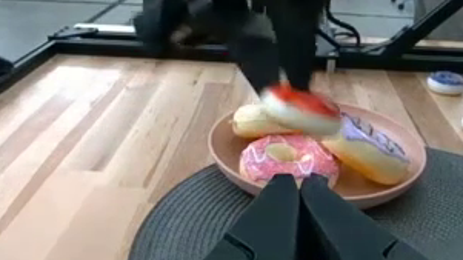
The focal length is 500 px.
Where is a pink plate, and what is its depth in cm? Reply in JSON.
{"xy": [362, 193], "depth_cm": 39.9}
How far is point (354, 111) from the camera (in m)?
0.524
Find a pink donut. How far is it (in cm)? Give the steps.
Pixel: (282, 154)
Opposite edges: (240, 157), (334, 159)
Apparent size = sqrt((334 - 240)^2 + (159 - 157)^2) = 94 px
True size ≈ 7.6 cm
Depth = focal length * true size / apparent size = 500 * 7.6 / 94 = 40.4 cm
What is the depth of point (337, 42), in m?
0.766
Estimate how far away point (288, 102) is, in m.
0.294
